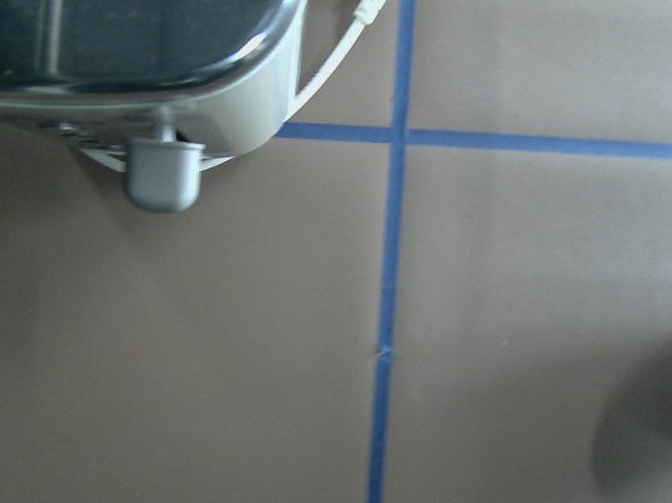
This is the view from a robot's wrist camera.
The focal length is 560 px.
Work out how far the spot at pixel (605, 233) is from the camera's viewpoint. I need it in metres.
0.367 metres
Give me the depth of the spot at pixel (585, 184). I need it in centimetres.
36.4 centimetres
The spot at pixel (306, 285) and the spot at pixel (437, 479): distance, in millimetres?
152 millimetres
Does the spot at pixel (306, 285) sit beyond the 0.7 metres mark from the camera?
No
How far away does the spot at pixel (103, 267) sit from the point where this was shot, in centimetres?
33.7 centimetres
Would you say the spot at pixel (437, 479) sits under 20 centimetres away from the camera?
No
